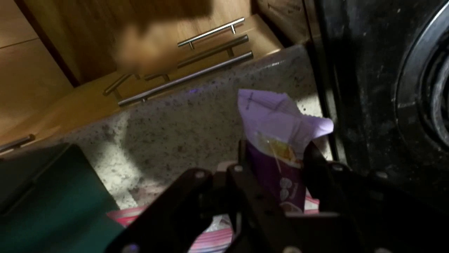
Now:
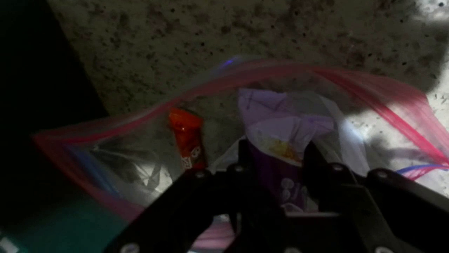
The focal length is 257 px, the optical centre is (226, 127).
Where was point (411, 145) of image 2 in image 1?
hidden
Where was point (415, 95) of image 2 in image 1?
hidden
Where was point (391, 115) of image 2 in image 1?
hidden
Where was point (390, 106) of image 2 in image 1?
hidden
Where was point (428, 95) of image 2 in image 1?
hidden
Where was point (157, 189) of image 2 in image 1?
out of view
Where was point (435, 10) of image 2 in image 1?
hidden
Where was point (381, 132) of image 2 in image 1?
hidden
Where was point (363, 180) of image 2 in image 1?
on the gripper
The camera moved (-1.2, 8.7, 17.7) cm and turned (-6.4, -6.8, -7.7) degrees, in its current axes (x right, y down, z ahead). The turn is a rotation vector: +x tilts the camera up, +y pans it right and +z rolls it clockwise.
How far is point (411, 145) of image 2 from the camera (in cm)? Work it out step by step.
Match in image 1: hidden, so can't triangulate
Depth ≈ 16.7 cm
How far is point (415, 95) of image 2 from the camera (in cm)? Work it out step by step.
Match in image 1: hidden, so can't triangulate
Depth ≈ 15.3 cm
